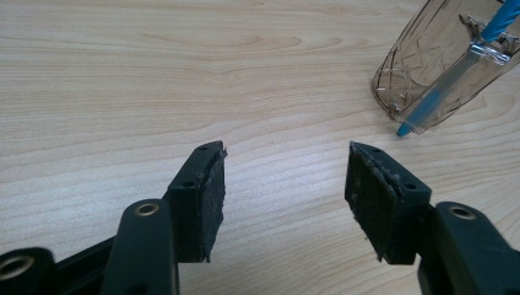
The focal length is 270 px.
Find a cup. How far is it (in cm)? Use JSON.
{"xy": [443, 64], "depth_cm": 17.2}
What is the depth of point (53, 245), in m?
0.116
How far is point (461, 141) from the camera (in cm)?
22.8
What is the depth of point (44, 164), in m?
0.135
